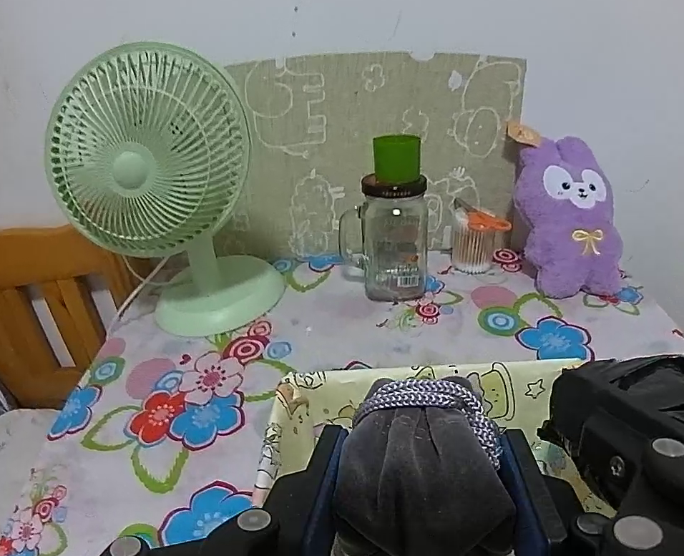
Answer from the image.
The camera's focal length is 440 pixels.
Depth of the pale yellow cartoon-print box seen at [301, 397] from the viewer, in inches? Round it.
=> 10
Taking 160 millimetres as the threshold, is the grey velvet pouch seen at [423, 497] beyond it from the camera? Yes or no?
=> No.
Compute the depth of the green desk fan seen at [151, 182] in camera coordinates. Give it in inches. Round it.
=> 14
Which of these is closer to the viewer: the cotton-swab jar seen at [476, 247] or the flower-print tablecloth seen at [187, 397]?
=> flower-print tablecloth
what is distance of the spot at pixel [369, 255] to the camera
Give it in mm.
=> 496
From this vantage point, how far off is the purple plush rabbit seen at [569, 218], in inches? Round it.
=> 19
